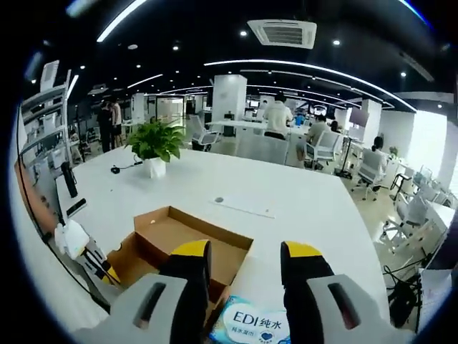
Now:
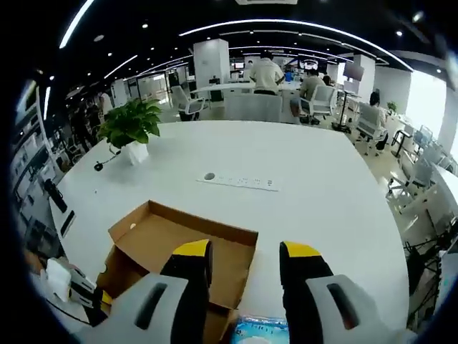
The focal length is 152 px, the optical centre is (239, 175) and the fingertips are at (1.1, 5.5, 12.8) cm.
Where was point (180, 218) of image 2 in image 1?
[194, 222]
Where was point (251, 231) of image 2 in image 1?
[247, 238]
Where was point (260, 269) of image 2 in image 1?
[252, 271]
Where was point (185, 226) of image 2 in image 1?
[197, 230]
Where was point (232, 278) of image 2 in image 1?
[229, 264]
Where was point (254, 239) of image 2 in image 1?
[248, 244]
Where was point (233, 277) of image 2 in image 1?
[229, 264]
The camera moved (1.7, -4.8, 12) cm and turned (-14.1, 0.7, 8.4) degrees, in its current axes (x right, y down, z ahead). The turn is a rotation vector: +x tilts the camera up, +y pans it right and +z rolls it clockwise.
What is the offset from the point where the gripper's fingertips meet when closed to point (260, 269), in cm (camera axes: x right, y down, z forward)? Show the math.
Same point in image 1: (252, 271)
Lens distortion: significant, but it mostly cancels in the depth
Without the rotation = (252, 271) rotated by (14.1, -0.7, -8.4) degrees = (259, 223)
Shift in y = 223 - 269 = -46 px
Pixels from centre = 223 - 175 = 48 px
Depth = (focal length * move down - pixels from centre * move ahead) / shift = (152 * (-4.8) - 48 * 12) / (-46) = (-729.6 - 576) / (-46) = -1305.6 / (-46) = 28.4 cm
Right of the camera: about 4.6 cm
Down from the camera: about 20.7 cm
From the fingertips = (right, down, depth) - fingertips = (4.6, 20.7, 28.4) - (1.1, 5.5, 12.8) = (3.5, 15.2, 15.6) cm
Would closing now pinch that exact spot? no
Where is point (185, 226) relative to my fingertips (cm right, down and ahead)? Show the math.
Same point in image 1: (197, 230)
Lens distortion: small
Without the rotation = (197, 230) rotated by (14.1, -0.7, -8.4) degrees = (203, 196)
Shift in y = 196 - 226 = -30 px
Pixels from centre = 196 - 175 = 21 px
Depth = (focal length * move down - pixels from centre * move ahead) / shift = (152 * (-4.8) - 21 * 12) / (-30) = (-729.6 - 252) / (-30) = -981.6 / (-30) = 32.7 cm
Right of the camera: about -12.8 cm
Down from the camera: about 12.2 cm
From the fingertips = (right, down, depth) - fingertips = (-12.8, 12.2, 32.7) - (1.1, 5.5, 12.8) = (-13.9, 6.7, 19.9) cm
Would closing now pinch that exact spot? no
